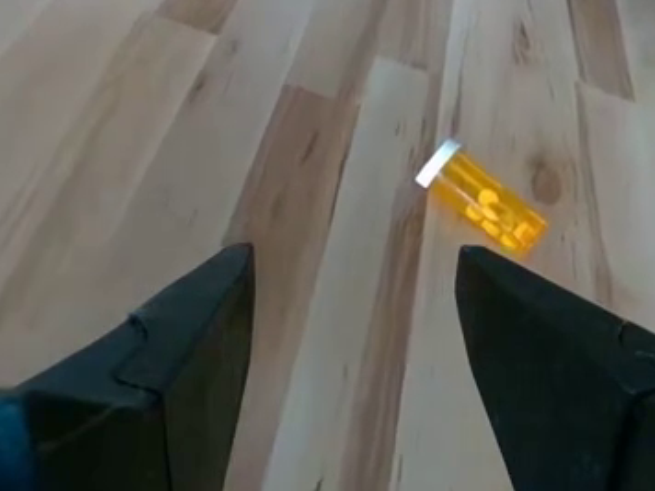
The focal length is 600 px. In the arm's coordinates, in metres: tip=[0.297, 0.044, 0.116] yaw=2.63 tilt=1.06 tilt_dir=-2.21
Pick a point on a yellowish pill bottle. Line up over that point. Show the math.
Yellowish pill bottle: pixel (466, 186)
Going straight down, the gripper lands at: (257, 461)
Offset right in the picture ~ 0.093 m
Offset up in the picture ~ 0.128 m
Picture right, in the arm's axes = (cos(yaw), sin(yaw)) = (cos(2.63), sin(2.63)) = (-0.872, 0.490)
Picture up, in the arm's axes = (-sin(yaw), cos(yaw)) = (-0.490, -0.872)
Move = offset right * picture right + offset up * picture up = 0.093 * (-0.872, 0.490) + 0.128 * (-0.490, -0.872) = (-0.144, -0.066) m
Goal = tip + move = (0.297, 0.044) + (-0.144, -0.066) = (0.153, -0.022) m
Distance to move = sqrt((-0.144)**2 + (-0.066)**2) = 0.158 m
Lined up before moving (within 0.02 m)? 0.158 >= 0.02, so no
